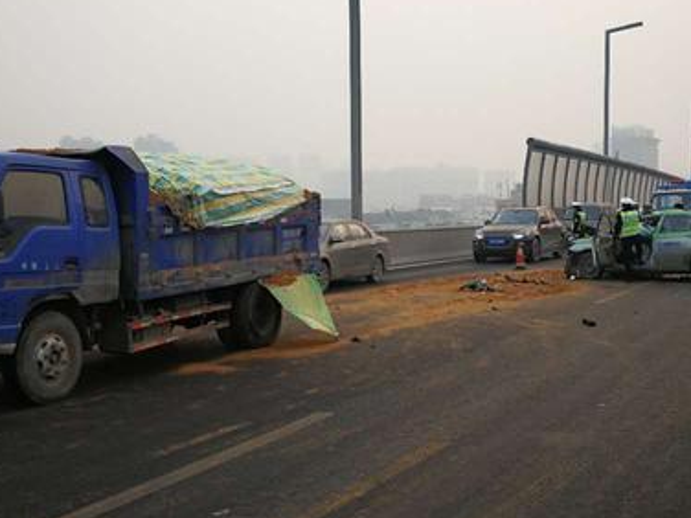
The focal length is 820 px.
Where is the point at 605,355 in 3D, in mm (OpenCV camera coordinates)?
(2877, 1067, 9147)

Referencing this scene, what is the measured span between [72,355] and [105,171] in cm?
181

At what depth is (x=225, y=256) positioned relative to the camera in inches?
363

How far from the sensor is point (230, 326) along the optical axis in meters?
9.79

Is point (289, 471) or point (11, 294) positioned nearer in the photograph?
point (289, 471)

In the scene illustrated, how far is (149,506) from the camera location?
459cm

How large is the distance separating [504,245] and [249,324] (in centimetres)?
1558

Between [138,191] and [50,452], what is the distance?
9.80 feet

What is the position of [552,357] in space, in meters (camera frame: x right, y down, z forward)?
(2.27, 1.08, 9.07)

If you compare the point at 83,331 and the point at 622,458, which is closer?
the point at 622,458

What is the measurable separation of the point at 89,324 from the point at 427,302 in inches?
298

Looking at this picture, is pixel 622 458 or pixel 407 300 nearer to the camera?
pixel 622 458

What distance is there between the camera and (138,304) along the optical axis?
8.05 metres

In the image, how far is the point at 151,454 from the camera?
5.58m

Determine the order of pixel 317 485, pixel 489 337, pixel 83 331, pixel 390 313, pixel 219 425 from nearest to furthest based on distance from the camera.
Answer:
pixel 317 485 < pixel 219 425 < pixel 83 331 < pixel 489 337 < pixel 390 313

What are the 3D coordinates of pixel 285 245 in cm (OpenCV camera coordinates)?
(-75, -17, 1031)

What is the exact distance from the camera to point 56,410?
689 centimetres

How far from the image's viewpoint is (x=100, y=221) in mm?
7697

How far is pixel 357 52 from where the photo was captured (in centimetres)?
1898

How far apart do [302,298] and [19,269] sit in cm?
402

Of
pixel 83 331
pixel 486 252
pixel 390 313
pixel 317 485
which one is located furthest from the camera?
pixel 486 252

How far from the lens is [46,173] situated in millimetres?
7256

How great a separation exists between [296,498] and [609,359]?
17.4 feet
